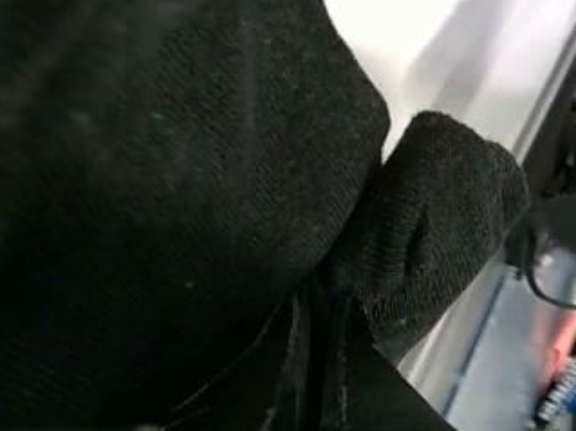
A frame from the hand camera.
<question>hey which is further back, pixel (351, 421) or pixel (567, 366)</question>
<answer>pixel (567, 366)</answer>
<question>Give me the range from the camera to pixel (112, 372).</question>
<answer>about 10.3 cm</answer>
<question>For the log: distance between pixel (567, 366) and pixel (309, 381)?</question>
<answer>about 79.6 cm</answer>
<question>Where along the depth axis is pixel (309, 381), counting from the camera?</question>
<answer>about 10.0 cm</answer>
